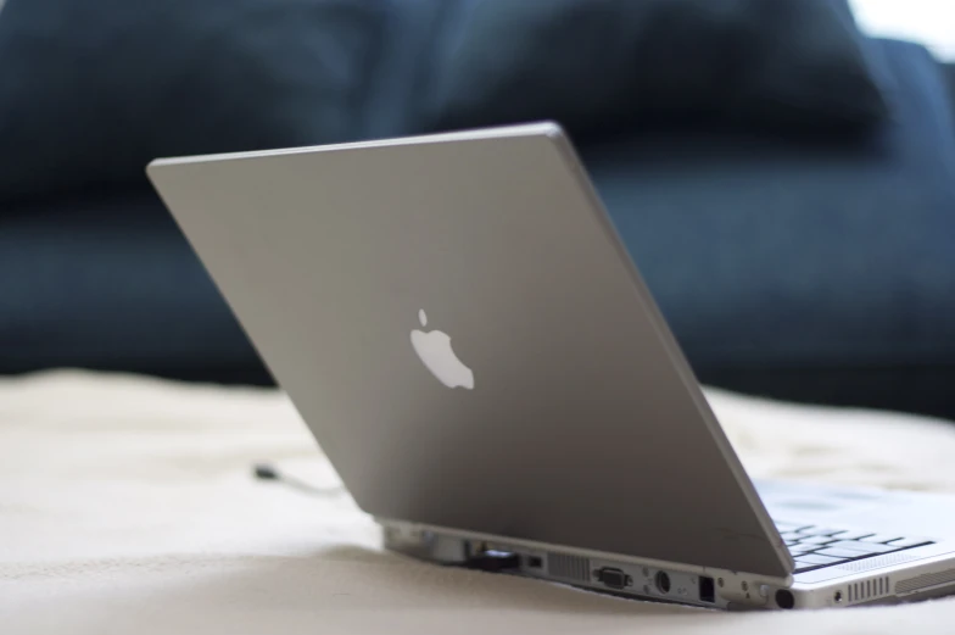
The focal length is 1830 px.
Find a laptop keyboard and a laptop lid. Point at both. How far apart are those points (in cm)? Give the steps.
Laptop keyboard: pixel (838, 545), depth ≈ 92.4 cm
Laptop lid: pixel (474, 344), depth ≈ 86.9 cm
Offset in the image plane ≈ 21.0 cm
Depth offset = 92.4 - 86.9 = 5.5 cm
Straight-line distance = sqrt(offset in the image plane^2 + depth offset^2) = sqrt(21.0^2 + 5.5^2) = 21.7 cm
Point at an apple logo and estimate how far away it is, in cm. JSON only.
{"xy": [440, 356], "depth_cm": 89.6}
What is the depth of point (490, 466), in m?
0.932
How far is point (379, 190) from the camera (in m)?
0.844
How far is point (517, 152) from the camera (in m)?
0.771
